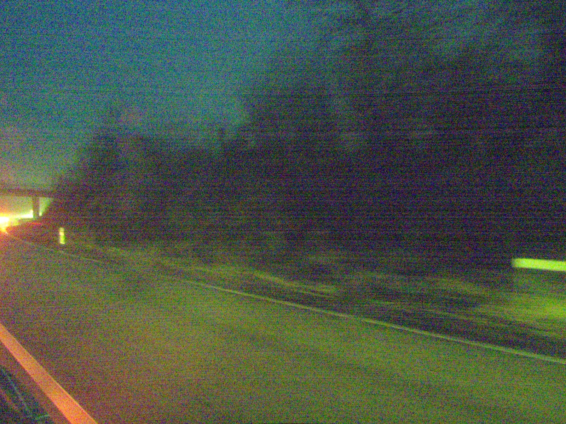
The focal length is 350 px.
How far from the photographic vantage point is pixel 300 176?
1275cm

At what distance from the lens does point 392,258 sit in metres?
9.83

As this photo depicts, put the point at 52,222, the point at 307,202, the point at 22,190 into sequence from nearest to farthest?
the point at 307,202, the point at 52,222, the point at 22,190

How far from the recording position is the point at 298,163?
15.6m

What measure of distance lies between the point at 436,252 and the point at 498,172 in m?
2.78

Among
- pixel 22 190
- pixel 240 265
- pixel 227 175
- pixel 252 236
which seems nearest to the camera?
pixel 240 265

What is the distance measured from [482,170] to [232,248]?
31.2 feet

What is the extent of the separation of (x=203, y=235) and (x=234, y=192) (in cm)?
254

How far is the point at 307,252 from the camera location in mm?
12071

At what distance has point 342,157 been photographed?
12.8m

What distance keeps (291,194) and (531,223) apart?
878cm

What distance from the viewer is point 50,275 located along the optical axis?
10.1 m

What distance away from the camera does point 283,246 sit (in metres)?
13.2

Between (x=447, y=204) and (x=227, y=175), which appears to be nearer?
(x=447, y=204)

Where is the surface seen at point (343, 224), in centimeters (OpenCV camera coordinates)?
(201, 42, 1166)

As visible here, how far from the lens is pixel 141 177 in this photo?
22.3m

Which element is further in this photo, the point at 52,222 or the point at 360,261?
the point at 52,222

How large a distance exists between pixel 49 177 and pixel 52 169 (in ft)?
5.04

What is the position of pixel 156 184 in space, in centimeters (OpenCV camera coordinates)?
(-770, -163, 2180)

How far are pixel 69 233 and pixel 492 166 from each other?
3298 cm

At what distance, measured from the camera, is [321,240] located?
12.4 m

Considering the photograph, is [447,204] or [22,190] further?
[22,190]

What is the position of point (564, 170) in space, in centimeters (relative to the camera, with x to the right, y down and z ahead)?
(668, -95, 817)
